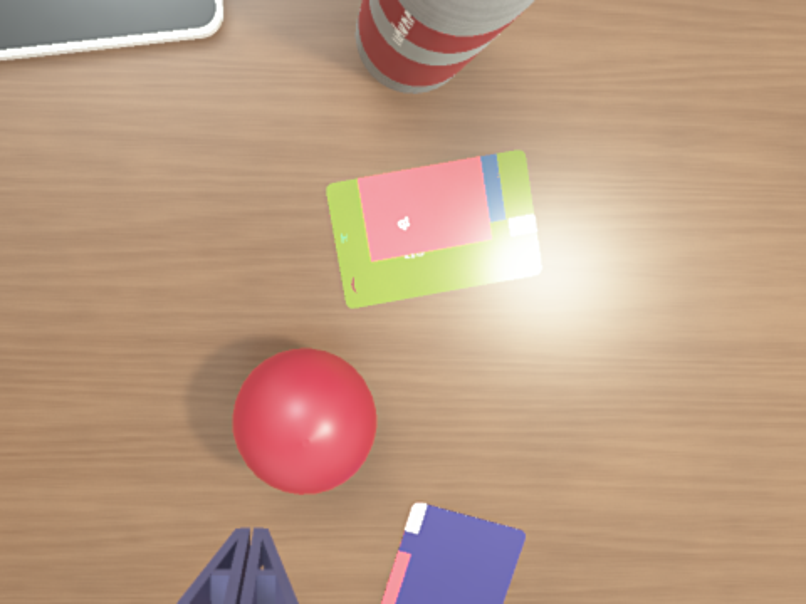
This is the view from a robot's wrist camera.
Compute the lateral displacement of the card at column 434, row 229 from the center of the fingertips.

right 65 millimeters

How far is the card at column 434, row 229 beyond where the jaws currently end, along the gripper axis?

about 163 millimeters

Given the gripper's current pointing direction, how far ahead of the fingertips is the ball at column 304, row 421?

about 107 millimeters

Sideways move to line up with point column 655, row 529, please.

right 170 millimeters

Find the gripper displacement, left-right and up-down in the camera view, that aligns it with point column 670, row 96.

right 166 millimeters and up 116 millimeters

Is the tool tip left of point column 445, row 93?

yes

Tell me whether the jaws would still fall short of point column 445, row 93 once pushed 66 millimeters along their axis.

yes

